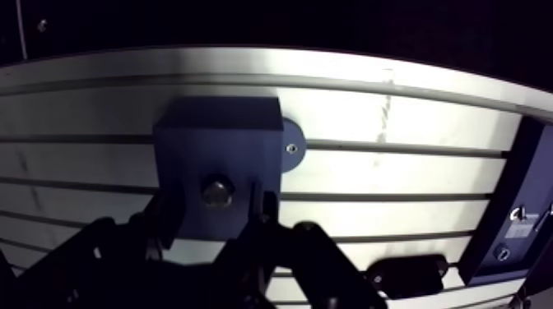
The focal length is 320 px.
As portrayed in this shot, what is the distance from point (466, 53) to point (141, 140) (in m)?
1.33

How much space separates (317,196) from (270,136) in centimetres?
12.3

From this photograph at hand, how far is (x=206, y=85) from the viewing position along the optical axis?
22.8 centimetres

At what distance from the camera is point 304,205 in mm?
277

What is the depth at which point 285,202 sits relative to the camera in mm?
275

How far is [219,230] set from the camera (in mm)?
196

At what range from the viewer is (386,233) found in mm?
296

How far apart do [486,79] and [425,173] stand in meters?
0.10

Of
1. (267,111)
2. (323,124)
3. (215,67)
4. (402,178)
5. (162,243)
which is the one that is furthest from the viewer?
(402,178)

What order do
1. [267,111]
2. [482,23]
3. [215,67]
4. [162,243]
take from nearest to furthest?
1. [162,243]
2. [267,111]
3. [215,67]
4. [482,23]

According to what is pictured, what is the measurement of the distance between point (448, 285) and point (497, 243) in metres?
0.09

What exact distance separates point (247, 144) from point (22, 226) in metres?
0.33

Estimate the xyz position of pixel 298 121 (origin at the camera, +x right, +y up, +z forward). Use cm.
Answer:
(1.9, 3.2, 24.1)

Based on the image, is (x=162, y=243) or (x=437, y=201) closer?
(x=162, y=243)

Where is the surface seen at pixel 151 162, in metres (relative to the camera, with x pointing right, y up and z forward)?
(-0.103, 0.001, 0.255)

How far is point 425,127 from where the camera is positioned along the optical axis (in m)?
0.24

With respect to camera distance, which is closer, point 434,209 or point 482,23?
point 434,209

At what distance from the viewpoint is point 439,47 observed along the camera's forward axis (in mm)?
1085

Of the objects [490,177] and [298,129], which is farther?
[490,177]

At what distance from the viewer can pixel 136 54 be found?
0.21 meters

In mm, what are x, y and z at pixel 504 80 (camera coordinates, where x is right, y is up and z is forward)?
(213, 75, 225)

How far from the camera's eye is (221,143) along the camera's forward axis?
0.17 metres

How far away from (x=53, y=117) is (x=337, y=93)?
0.25 metres
